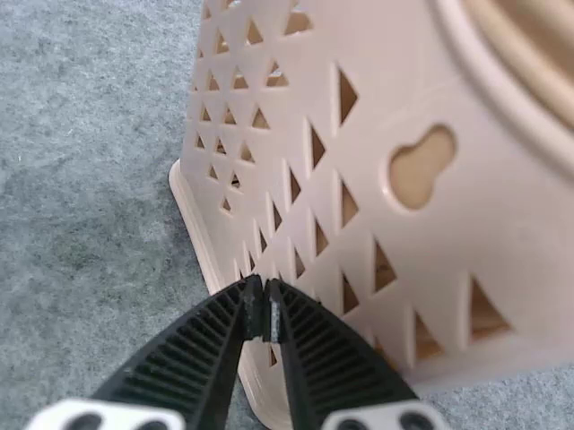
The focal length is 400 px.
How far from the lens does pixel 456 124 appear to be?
69 millimetres

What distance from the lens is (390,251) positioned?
0.086 meters

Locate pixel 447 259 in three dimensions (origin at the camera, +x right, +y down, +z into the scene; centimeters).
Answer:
(2.8, 0.8, 7.6)

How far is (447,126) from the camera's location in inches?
2.79

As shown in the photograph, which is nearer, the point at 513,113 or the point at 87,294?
the point at 513,113

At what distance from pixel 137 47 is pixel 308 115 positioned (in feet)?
0.675

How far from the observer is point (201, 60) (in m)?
0.157

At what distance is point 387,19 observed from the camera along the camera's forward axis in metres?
0.076

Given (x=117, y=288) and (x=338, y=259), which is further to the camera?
(x=117, y=288)

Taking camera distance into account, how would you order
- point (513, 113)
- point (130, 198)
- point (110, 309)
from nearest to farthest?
point (513, 113), point (110, 309), point (130, 198)

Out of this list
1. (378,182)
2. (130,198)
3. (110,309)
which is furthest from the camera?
(130,198)

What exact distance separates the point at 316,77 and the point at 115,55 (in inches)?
8.05

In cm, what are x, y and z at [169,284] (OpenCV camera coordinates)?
(-5.8, 3.2, 18.7)

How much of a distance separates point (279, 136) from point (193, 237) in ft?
0.330

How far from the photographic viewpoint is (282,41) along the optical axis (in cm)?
10.2

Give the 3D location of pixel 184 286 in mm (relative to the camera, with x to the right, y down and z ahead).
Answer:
(-52, 33, 188)

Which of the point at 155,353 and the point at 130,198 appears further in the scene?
the point at 130,198

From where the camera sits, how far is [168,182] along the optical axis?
0.214 m

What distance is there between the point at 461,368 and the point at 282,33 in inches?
3.39

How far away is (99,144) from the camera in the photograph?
0.699 feet

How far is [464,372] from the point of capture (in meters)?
0.080

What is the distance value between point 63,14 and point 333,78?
0.245 m

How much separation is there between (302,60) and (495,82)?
47 millimetres
